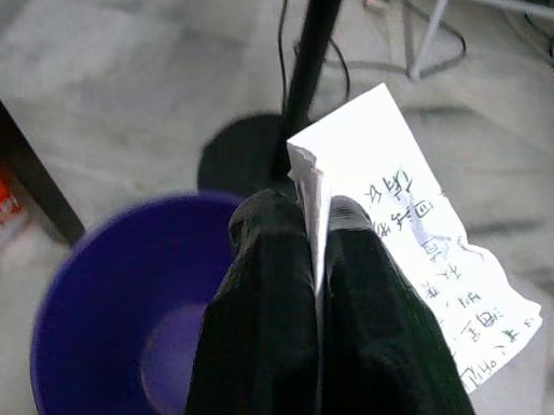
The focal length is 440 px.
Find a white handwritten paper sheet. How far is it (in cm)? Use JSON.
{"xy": [359, 153], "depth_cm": 10.5}
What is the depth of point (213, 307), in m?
0.06
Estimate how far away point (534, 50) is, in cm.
100.0
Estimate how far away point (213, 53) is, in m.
0.90
